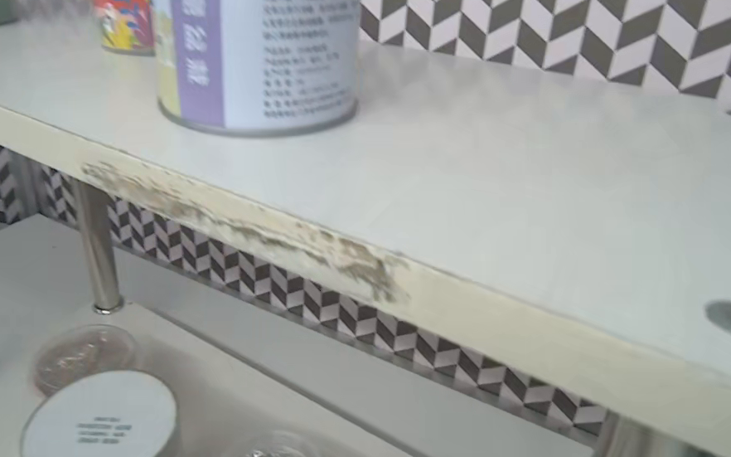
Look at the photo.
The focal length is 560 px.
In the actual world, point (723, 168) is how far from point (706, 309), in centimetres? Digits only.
8.6
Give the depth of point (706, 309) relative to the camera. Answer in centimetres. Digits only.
11.4
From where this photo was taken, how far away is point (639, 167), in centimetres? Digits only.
17.6
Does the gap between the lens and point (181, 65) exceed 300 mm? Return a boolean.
False
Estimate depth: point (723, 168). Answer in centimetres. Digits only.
18.2
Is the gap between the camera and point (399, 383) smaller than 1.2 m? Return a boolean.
True
